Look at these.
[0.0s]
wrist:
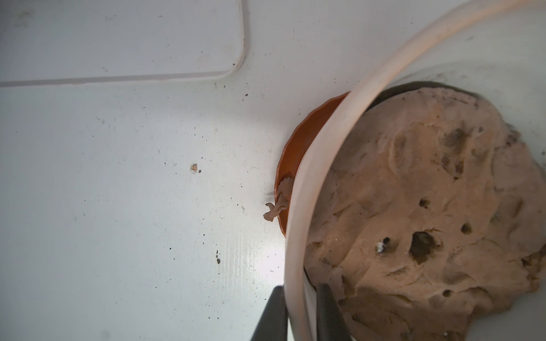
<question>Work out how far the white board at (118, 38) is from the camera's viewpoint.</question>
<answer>Approx. 19.1 cm</answer>
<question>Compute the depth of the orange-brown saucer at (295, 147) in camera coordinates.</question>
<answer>Approx. 19.9 cm</answer>
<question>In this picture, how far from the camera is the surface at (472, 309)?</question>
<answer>Approx. 11.2 cm</answer>
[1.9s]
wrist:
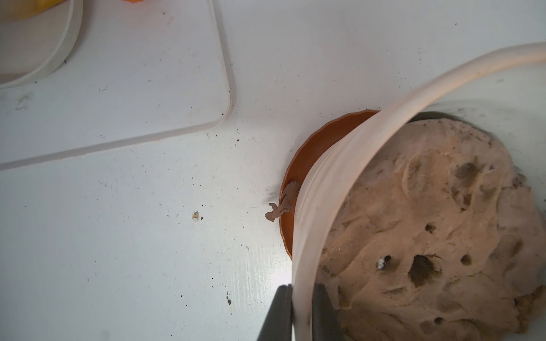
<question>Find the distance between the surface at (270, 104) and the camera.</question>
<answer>Approx. 20.9 cm</answer>
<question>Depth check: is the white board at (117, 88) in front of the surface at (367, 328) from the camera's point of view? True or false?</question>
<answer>False</answer>
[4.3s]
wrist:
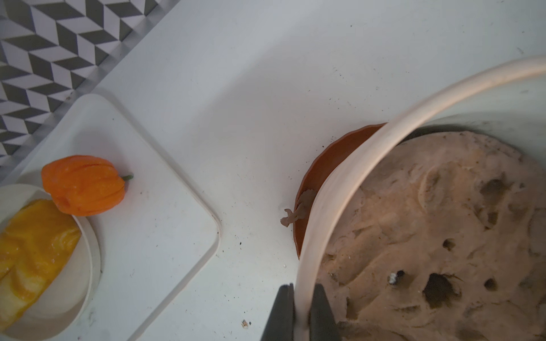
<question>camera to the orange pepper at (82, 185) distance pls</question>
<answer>Approx. 20.2 cm</answer>
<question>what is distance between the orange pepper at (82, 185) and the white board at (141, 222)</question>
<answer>Approx. 7.1 cm</answer>
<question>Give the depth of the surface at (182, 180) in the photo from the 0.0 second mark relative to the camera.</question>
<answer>Approx. 20.8 cm</answer>
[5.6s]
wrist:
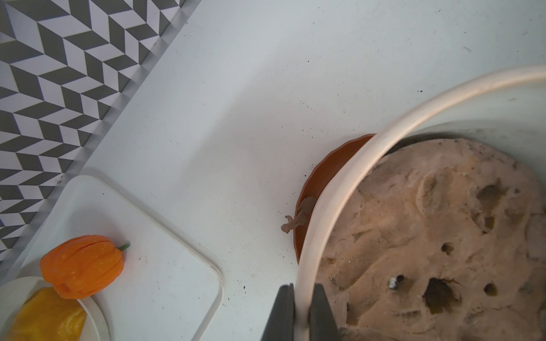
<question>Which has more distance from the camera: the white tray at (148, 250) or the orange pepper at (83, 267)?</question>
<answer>The white tray</answer>
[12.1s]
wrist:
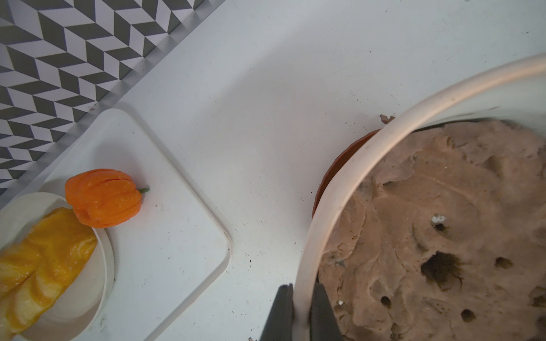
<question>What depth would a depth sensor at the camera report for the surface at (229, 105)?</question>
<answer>Approx. 23.9 cm</answer>
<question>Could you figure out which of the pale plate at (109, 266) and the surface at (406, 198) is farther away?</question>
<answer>The pale plate at (109, 266)</answer>
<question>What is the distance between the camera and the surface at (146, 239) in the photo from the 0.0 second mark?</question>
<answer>Approx. 22.0 cm</answer>
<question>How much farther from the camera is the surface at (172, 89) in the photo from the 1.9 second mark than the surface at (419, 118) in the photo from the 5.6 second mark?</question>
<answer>12.7 cm</answer>
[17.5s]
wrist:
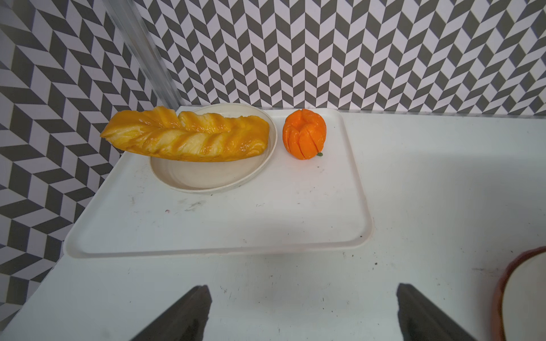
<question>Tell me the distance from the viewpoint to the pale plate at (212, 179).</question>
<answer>Approx. 29.9 cm</answer>
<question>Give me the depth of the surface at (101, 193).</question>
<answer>Approx. 27.9 cm</answer>
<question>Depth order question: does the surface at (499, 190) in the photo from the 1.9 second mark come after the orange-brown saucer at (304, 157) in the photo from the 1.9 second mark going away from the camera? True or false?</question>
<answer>False</answer>
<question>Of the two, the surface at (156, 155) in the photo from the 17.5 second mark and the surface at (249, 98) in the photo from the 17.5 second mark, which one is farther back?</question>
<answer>The surface at (249, 98) in the photo from the 17.5 second mark</answer>
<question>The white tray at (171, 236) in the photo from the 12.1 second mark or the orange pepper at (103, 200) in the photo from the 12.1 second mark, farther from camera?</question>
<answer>The white tray</answer>
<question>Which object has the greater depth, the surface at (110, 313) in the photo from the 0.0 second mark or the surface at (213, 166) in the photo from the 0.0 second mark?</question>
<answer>The surface at (110, 313) in the photo from the 0.0 second mark</answer>
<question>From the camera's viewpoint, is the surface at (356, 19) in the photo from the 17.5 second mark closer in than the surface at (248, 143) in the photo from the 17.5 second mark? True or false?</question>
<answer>False</answer>
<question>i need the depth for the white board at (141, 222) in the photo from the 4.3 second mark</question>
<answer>Approx. 24.7 cm</answer>
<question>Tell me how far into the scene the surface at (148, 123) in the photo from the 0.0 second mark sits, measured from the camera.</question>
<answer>Approx. 20.1 cm</answer>
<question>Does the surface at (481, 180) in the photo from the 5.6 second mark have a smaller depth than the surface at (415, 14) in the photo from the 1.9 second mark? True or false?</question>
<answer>True</answer>
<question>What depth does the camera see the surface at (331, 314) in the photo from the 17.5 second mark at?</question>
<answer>Approx. 19.1 cm</answer>
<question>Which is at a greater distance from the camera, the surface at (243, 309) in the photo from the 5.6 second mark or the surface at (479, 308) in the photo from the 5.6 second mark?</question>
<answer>The surface at (243, 309) in the photo from the 5.6 second mark</answer>
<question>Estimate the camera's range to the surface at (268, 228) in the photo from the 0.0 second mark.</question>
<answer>Approx. 21.5 cm</answer>
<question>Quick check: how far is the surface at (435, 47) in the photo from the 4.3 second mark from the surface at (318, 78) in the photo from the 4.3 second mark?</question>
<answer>Approx. 12.8 cm</answer>
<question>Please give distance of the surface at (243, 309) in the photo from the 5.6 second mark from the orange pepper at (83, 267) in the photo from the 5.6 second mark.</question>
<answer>Approx. 18.0 cm</answer>
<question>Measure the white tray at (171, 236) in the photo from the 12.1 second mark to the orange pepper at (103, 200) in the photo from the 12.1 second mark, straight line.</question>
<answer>Approx. 8.1 cm</answer>
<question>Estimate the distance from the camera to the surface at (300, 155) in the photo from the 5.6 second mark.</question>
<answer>Approx. 22.7 cm</answer>
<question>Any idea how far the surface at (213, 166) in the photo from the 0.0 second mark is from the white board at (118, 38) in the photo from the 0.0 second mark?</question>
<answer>Approx. 15.1 cm</answer>
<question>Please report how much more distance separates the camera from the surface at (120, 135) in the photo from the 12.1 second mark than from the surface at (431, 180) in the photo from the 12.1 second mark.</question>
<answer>Approx. 15.5 cm</answer>
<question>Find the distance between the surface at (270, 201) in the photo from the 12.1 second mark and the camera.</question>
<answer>Approx. 22.8 cm</answer>
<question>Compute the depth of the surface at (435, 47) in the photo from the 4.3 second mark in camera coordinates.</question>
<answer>Approx. 20.7 cm</answer>
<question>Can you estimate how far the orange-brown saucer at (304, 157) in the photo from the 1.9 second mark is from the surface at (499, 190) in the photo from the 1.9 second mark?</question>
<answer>Approx. 14.4 cm</answer>
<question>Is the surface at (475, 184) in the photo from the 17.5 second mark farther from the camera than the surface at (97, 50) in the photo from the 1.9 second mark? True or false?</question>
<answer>True</answer>
